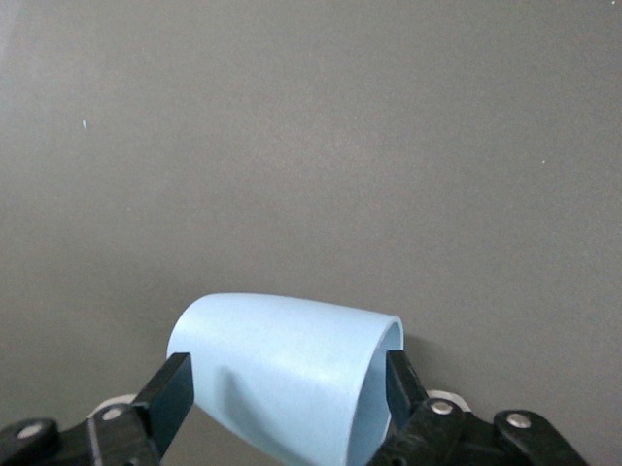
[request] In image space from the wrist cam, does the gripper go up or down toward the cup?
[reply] up
